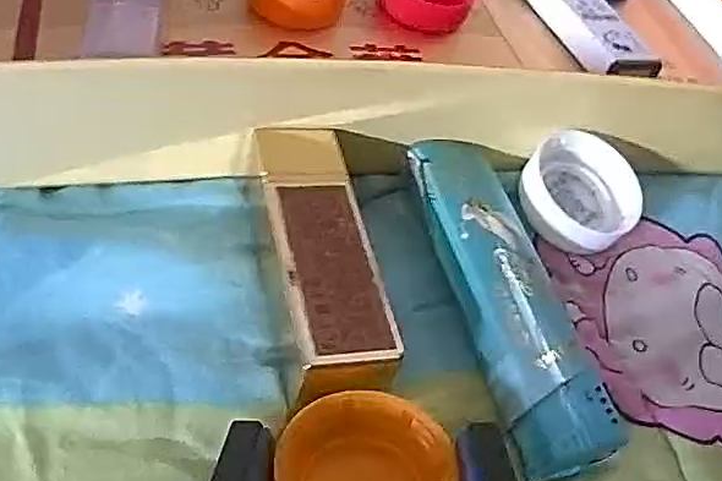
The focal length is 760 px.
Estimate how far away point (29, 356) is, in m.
0.13
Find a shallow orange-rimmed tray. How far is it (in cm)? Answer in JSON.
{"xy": [337, 134], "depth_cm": 16.9}
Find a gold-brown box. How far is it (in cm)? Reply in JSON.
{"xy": [333, 283], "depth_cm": 13.8}
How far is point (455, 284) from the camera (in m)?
0.16
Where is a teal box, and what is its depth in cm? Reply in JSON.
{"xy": [514, 311], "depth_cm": 15.1}
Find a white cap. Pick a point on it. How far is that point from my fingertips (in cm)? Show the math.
Where the fingertips would meet: pixel (369, 445), depth ≈ 13.1 cm
White cap: pixel (581, 191), depth ≈ 18.8 cm
Ahead = object depth - fingertip depth = 18.8 - 13.1 = 5.7 cm
Right of the fingertips ≈ 5.4 cm
Down from the fingertips ≈ -4.9 cm
Distance = √(ahead² + right² + down²) = √(5.7² + 5.4² + (-4.9)²) = 9.3 cm
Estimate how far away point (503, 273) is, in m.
0.16
